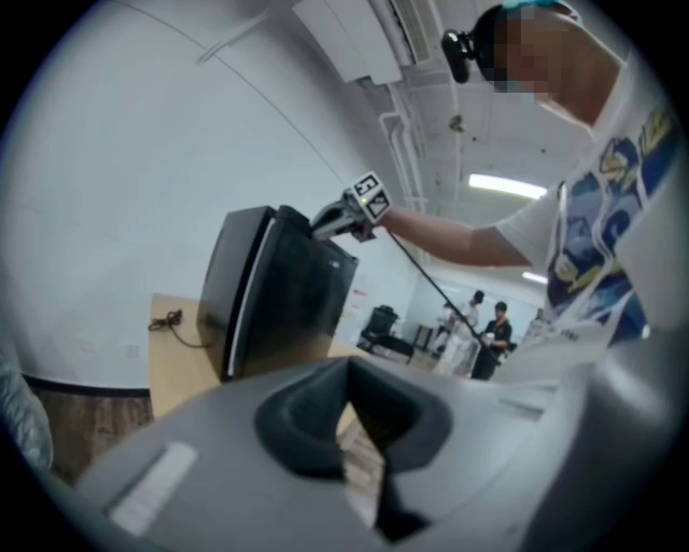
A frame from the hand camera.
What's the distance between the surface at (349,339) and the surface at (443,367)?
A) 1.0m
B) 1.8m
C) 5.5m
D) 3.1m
B)

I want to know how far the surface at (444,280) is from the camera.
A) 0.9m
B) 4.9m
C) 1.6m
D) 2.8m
B)

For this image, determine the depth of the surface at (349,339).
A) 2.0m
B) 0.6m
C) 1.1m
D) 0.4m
A)

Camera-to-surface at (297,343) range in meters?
0.5m

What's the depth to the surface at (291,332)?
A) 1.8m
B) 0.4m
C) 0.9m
B)

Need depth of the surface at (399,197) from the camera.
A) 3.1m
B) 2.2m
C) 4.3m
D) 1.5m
A)

